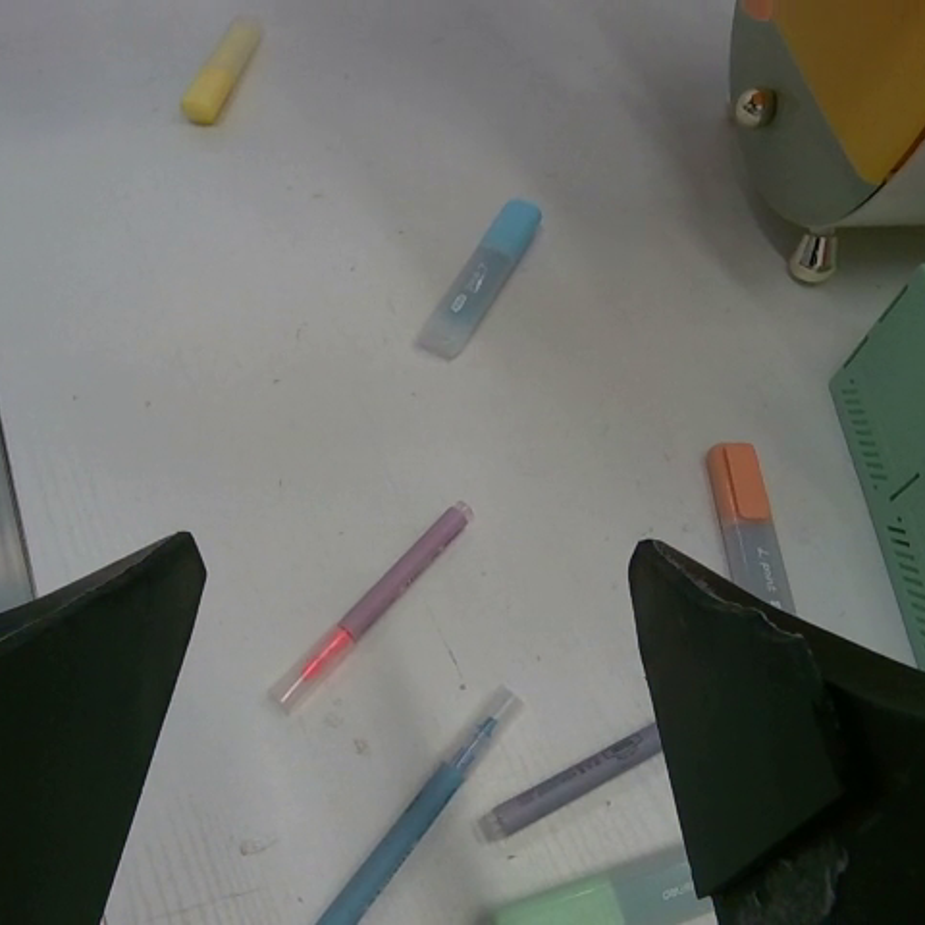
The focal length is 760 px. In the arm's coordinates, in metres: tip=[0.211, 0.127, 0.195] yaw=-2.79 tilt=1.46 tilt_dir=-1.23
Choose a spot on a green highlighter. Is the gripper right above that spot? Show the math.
Green highlighter: at (619, 895)
Where the gripper would land: (400, 759)
Gap right in the image ≈ 0.079 m
Gap up in the image ≈ -0.048 m
Image right, in the arm's axes = (cos(yaw), sin(yaw)) = (cos(-2.79), sin(-2.79)) = (-0.939, -0.344)
Image up, in the arm's axes = (-sin(yaw), cos(yaw)) = (0.344, -0.939)
Move = gap right × image right + gap up × image up = 0.079 × (-0.939, -0.344) + (-0.048) × (0.344, -0.939) = (-0.091, 0.018) m
New position = tip + move = (0.211, 0.127) + (-0.091, 0.018) = (0.120, 0.145) m
Length of the move = √((-0.091)² + 0.018²) = 0.093 m
Lined up (within 0.02 m)? 0.093 ≥ 0.02, so no
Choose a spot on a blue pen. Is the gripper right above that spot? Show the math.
Blue pen: at (417, 810)
Where the gripper would land: (400, 759)
Gap right in the image ≈ 0.007 m
Gap up in the image ≈ -0.019 m
Image right, in the arm's axes = (cos(yaw), sin(yaw)) = (cos(-2.79), sin(-2.79)) = (-0.939, -0.344)
Image up, in the arm's axes = (-sin(yaw), cos(yaw)) = (0.344, -0.939)
Move = gap right × image right + gap up × image up = 0.007 × (-0.939, -0.344) + (-0.019) × (0.344, -0.939) = (-0.013, 0.015) m
New position = tip + move = (0.211, 0.127) + (-0.013, 0.015) = (0.198, 0.142) m
Length of the move = √((-0.013)² + 0.015²) = 0.01985 m
Lined up (within 0.02 m)? 0.01985 < 0.02, so yes
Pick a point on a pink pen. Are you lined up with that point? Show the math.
Pink pen: at (372, 602)
Where the gripper would land: (400, 759)
Gap right in the image ≈ -0.015 m
Gap up in the image ≈ 0.064 m
Image right, in the arm's axes = (cos(yaw), sin(yaw)) = (cos(-2.79), sin(-2.79)) = (-0.939, -0.344)
Image up, in the arm's axes = (-sin(yaw), cos(yaw)) = (0.344, -0.939)
Move = gap right × image right + gap up × image up = -0.015 × (-0.939, -0.344) + 0.064 × (0.344, -0.939) = (0.036, -0.055) m
New position = tip + move = (0.211, 0.127) + (0.036, -0.055) = (0.247, 0.072) m
Length of the move = √(0.036² + (-0.055)²) = 0.066 m
Lined up (within 0.02 m)? 0.066 ≥ 0.02, so no
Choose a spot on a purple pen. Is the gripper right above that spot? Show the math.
Purple pen: at (569, 779)
Where the gripper would land: (400, 759)
Gap right in the image ≈ 0.065 m
Gap up in the image ≈ -0.008 m
Image right, in the arm's axes = (cos(yaw), sin(yaw)) = (cos(-2.79), sin(-2.79)) = (-0.939, -0.344)
Image up, in the arm's axes = (-sin(yaw), cos(yaw)) = (0.344, -0.939)
Move = gap right × image right + gap up × image up = 0.065 × (-0.939, -0.344) + (-0.008) × (0.344, -0.939) = (-0.064, -0.015) m
New position = tip + move = (0.211, 0.127) + (-0.064, -0.015) = (0.147, 0.112) m
Length of the move = √((-0.064)² + (-0.015)²) = 0.066 m
Lined up (within 0.02 m)? 0.066 ≥ 0.02, so no
